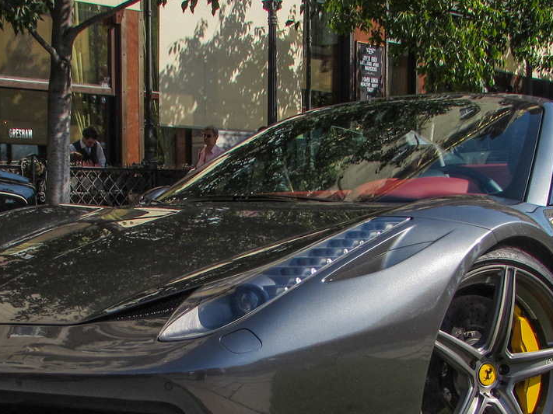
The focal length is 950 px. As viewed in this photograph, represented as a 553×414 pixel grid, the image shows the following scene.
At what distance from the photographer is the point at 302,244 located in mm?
2574

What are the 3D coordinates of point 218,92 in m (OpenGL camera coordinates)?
(-0.93, 1.83, -15.19)

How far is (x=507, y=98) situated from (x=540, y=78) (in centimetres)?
2011

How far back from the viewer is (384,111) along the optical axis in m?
3.80

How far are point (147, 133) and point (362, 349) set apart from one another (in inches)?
434

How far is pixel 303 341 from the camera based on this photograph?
7.34 feet

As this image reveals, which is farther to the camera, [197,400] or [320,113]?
[320,113]

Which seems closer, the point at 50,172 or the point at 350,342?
the point at 350,342

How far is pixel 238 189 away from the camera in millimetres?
3583

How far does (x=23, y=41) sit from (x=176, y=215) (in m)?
10.2

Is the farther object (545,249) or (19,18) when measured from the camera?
(19,18)

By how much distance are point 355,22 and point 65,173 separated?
265 inches

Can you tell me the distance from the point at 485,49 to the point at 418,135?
956 cm

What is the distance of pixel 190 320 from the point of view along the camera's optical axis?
2.24m

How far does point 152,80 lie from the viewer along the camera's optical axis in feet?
46.2

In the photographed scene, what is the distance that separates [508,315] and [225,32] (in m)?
13.0

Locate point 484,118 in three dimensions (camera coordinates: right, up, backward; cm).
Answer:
(77, 33, -358)

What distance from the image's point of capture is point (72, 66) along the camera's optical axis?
13309mm

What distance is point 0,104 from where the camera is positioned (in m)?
12.2

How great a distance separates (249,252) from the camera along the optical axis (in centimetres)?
257

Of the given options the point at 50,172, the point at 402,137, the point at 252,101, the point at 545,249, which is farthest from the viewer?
the point at 252,101

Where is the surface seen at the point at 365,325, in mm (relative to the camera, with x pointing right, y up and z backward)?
(217, -293, -2348)

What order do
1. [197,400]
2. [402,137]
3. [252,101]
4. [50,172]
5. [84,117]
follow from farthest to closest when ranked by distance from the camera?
[252,101] > [84,117] > [50,172] > [402,137] > [197,400]
